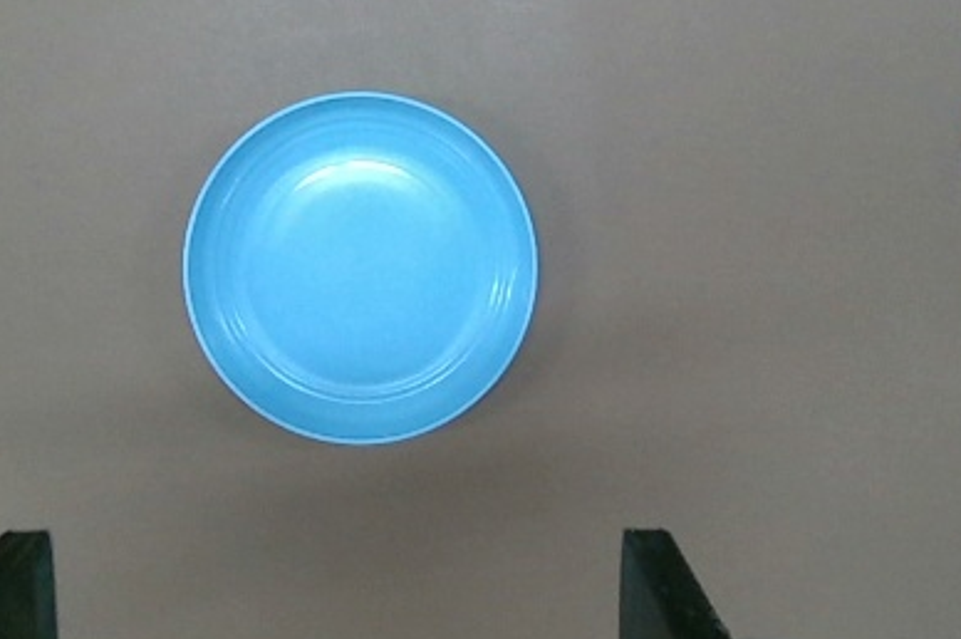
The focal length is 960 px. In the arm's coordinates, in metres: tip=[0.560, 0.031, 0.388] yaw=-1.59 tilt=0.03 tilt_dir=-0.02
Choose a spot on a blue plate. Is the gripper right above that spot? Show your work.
Blue plate: at (357, 243)
Where the gripper would land: (385, 253)
Error right in the image: about -0.016 m
Error up in the image: about 0.006 m
Image right, in the arm's axes = (cos(yaw), sin(yaw)) = (cos(-1.59), sin(-1.59)) = (-0.019, -1.000)
Image up, in the arm's axes = (-sin(yaw), cos(yaw)) = (1.000, -0.019)
Move = error right * image right + error up * image up = -0.016 * (-0.019, -1.000) + 0.006 * (1.000, -0.019) = (0.006, 0.016) m
Target = tip + move = (0.560, 0.031) + (0.006, 0.016) = (0.566, 0.047) m
Length of the move = sqrt(0.006^2 + 0.016^2) = 0.017 m
Lined up (within 0.02 m)? 0.017 < 0.02, so yes
